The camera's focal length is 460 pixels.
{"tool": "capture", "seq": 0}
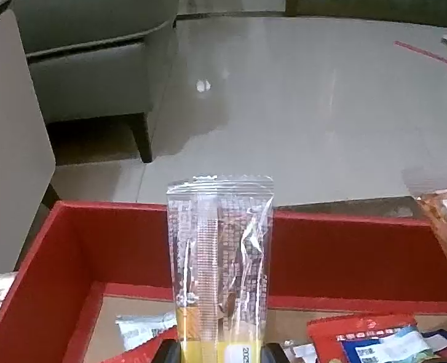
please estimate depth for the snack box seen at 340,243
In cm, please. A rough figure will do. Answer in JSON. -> {"estimate_cm": 25}
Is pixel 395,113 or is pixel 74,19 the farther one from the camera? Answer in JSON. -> {"estimate": "pixel 395,113"}
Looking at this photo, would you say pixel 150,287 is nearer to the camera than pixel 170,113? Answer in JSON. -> {"estimate": true}
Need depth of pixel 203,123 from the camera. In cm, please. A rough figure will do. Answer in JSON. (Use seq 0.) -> {"estimate_cm": 102}
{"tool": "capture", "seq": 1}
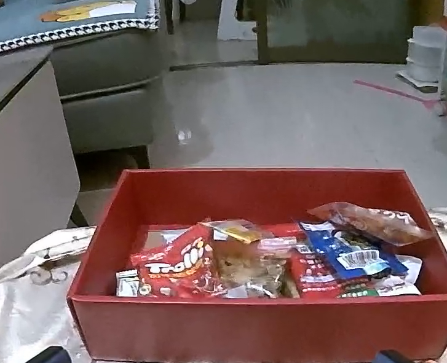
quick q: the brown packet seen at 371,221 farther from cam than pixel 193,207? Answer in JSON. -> {"estimate": false}
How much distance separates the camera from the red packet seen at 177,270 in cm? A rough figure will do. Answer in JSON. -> {"estimate_cm": 36}
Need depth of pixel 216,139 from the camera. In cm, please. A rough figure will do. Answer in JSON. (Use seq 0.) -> {"estimate_cm": 96}
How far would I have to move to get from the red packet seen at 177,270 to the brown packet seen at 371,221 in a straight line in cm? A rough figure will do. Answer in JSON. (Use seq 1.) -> {"estimate_cm": 16}
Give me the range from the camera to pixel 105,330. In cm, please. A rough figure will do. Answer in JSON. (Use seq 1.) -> {"estimate_cm": 31}
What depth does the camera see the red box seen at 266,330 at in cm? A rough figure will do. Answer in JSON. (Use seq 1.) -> {"estimate_cm": 30}
